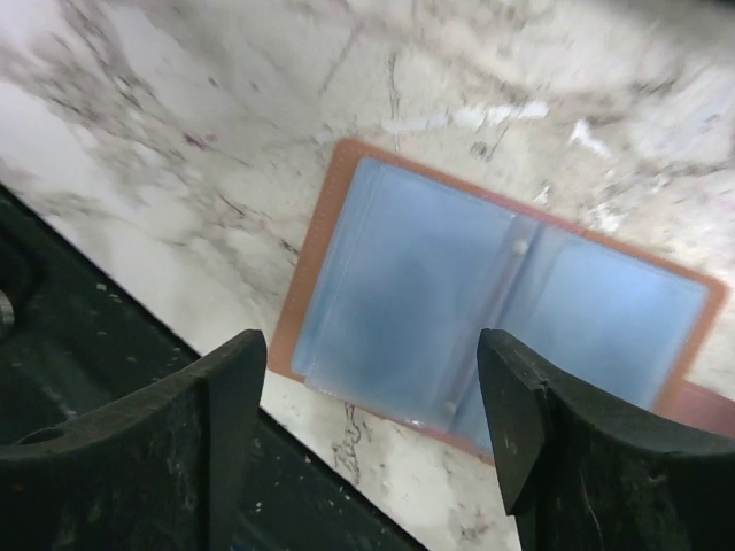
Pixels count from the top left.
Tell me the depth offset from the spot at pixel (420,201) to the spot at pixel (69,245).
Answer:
How much farther the spot at pixel (69,245) is than the spot at pixel (420,201) from the camera: 1.4 inches.
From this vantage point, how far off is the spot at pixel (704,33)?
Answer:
The depth at the spot at pixel (704,33) is 6.6 inches.
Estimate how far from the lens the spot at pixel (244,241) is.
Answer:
The distance between the camera and the spot at pixel (244,241) comes out to 8.5 inches.
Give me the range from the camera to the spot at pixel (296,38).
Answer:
The spot at pixel (296,38) sits 7.8 inches from the camera.
